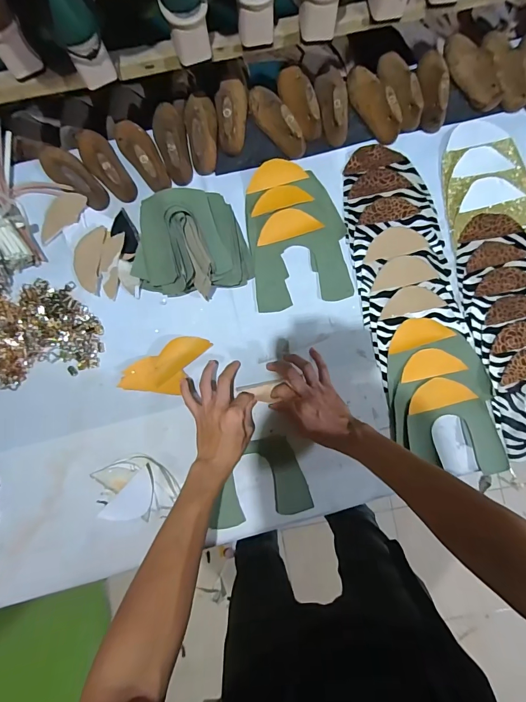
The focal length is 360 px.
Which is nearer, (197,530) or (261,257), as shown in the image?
(197,530)

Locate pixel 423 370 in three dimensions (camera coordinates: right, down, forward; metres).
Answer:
(0.258, 0.031, 0.579)

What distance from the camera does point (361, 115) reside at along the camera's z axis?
0.607 m

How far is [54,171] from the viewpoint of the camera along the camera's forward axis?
0.591m

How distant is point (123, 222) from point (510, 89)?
66.7 cm

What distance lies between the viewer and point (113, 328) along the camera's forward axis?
596 mm

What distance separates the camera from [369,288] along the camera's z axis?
59.3 centimetres

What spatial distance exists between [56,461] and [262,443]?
12.90 inches

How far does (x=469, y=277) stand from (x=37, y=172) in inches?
29.79

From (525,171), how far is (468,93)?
0.535 ft

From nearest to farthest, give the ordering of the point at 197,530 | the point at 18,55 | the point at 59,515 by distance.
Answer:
the point at 197,530, the point at 18,55, the point at 59,515

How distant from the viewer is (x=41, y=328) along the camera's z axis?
58.0 cm

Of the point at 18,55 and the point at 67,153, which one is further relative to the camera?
the point at 67,153

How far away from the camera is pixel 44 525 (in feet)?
1.866

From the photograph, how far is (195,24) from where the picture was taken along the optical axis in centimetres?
46.0

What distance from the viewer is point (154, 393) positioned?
568mm

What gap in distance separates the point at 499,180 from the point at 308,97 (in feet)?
1.120

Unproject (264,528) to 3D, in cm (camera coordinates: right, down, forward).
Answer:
(0.2, 27.8, 56.5)

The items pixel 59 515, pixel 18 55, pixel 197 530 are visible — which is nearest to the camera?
pixel 197 530

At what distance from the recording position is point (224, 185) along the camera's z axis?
0.608m

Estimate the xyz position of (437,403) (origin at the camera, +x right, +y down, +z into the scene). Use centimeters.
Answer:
(27.6, 8.3, 57.1)

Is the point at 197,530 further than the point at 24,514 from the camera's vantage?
No

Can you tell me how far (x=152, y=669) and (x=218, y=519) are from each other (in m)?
0.251
